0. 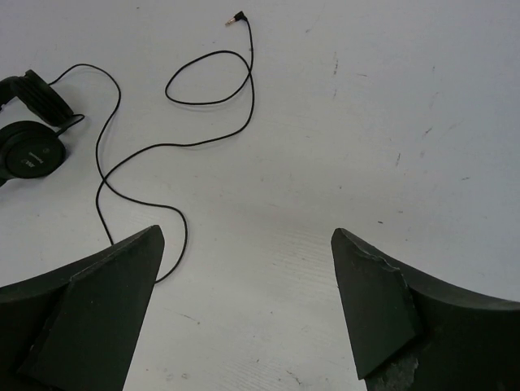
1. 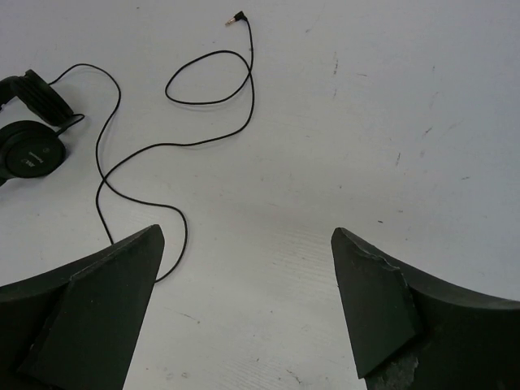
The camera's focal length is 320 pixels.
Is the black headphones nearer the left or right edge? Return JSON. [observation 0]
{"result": "left"}
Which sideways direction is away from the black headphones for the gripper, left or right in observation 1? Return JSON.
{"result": "right"}
